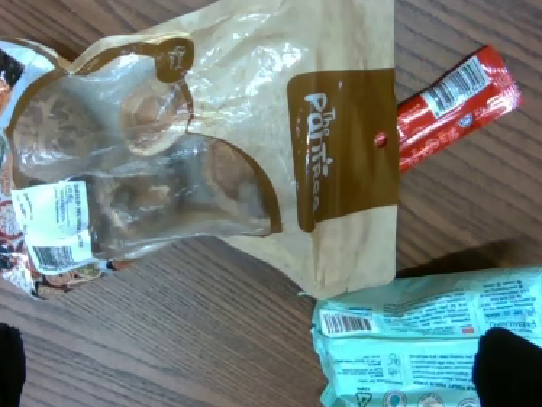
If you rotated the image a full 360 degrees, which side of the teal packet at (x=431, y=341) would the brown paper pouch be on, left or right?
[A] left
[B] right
[A] left
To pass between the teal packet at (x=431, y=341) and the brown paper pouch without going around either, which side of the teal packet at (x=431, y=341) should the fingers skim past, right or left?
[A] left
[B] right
[A] left
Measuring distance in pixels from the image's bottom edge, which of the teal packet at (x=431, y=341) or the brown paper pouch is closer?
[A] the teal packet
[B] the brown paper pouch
[A] the teal packet
